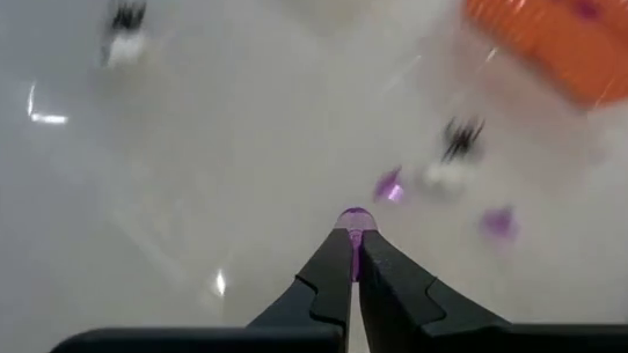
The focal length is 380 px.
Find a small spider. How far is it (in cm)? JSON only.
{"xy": [462, 135], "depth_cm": 26.4}
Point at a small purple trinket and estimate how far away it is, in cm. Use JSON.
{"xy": [498, 225], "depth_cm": 25.2}
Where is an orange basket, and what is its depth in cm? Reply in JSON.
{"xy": [586, 35], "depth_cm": 23.1}
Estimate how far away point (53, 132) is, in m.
0.242
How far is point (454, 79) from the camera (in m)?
0.274
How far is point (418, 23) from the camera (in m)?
0.282
